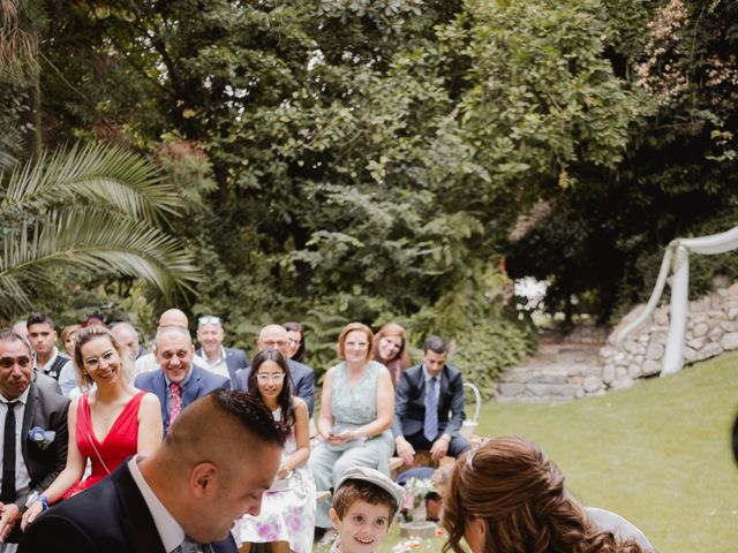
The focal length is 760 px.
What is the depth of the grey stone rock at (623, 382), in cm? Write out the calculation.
Edge pixels: (610, 386), (633, 379)
Actual span ~ 40.4 cm
Span in the image = sqrt((633 - 610)**2 + (386 - 379)**2) = 24 px
Depth = focal length * actual span / span in the image = 760 * 40.4 / 24 = 1279.3 cm
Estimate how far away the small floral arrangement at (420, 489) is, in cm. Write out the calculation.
Edge pixels: (402, 487), (434, 487)
Actual span ~ 25.3 cm
Span in the image = 434 - 402 = 32 px
Depth = focal length * actual span / span in the image = 760 * 25.3 / 32 = 600.9 cm
